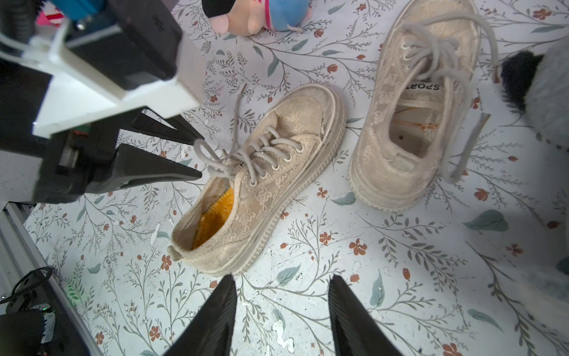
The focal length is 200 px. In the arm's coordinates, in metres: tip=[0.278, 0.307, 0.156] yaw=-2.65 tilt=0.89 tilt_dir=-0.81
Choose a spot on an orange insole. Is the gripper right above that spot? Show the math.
Orange insole: at (214, 215)
Where the gripper would land: (322, 272)
Gap right in the picture ≈ -0.109 m
Gap up in the picture ≈ 0.054 m
Picture right, in the arm's axes = (cos(yaw), sin(yaw)) = (cos(-2.65), sin(-2.65)) = (-0.882, -0.472)
Picture up, in the arm's axes = (-sin(yaw), cos(yaw)) = (0.472, -0.882)
Move = gap right × picture right + gap up × picture up = -0.109 × (-0.882, -0.472) + 0.054 × (0.472, -0.882) = (0.122, 0.004) m
Target = tip + move = (0.278, 0.307) + (0.122, 0.004) = (0.400, 0.311) m
Length of the move = √(0.122² + 0.004²) = 0.122 m
Lined up (within 0.02 m)? 0.122 ≥ 0.02, so no
